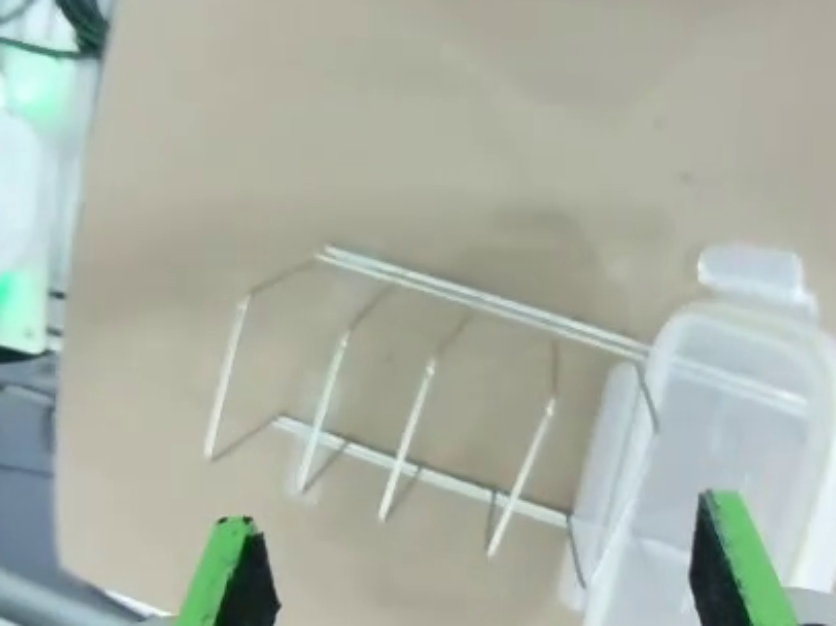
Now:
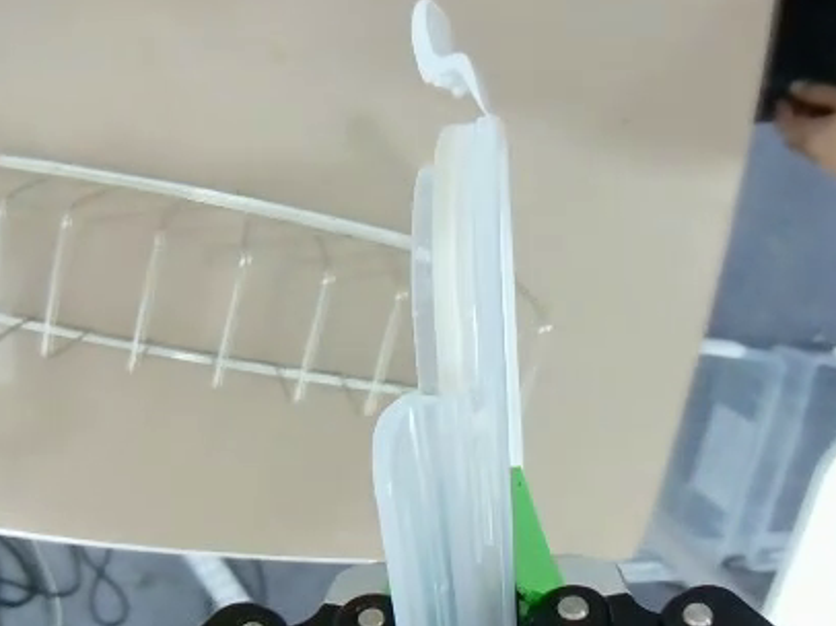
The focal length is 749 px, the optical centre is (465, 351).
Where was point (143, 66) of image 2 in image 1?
[517, 168]
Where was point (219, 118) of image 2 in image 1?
[606, 242]
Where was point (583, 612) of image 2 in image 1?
on the gripper
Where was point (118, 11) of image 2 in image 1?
[488, 95]
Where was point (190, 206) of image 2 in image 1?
[561, 343]
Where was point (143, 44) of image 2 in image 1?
[518, 140]
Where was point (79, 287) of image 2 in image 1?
[414, 416]
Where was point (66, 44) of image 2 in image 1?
[422, 128]
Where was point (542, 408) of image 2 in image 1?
out of view
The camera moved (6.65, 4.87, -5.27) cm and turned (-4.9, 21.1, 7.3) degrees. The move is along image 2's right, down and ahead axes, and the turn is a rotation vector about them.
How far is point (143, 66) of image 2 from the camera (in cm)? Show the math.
Same point in image 1: (517, 168)
Lens distortion: too large to triangulate
Estimated depth ≈ 35.8 cm
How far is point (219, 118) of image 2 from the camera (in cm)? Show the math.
Same point in image 1: (606, 242)
Lens distortion: too large to triangulate
Estimated depth ≈ 37.8 cm
